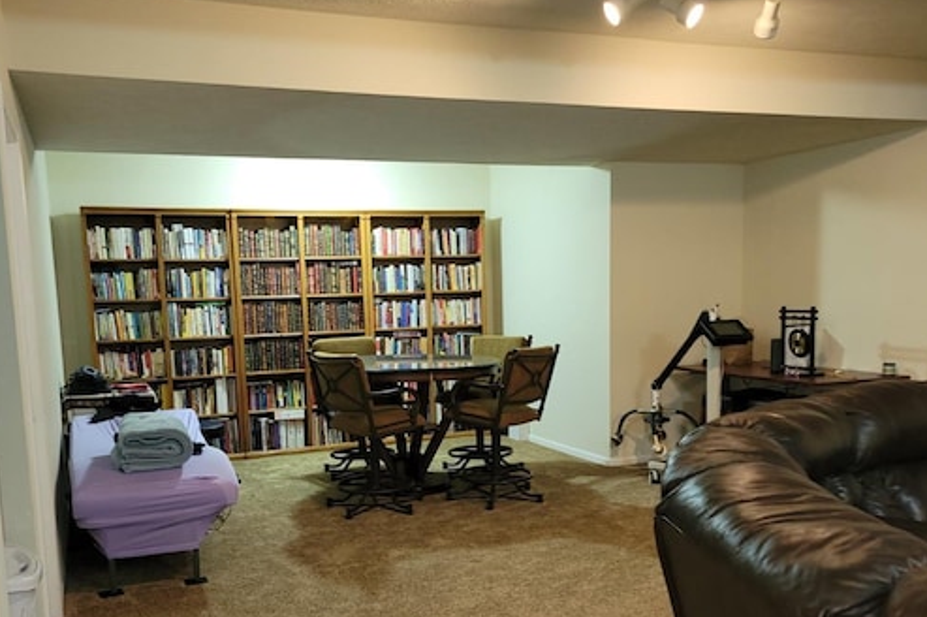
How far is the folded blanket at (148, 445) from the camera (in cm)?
358.4
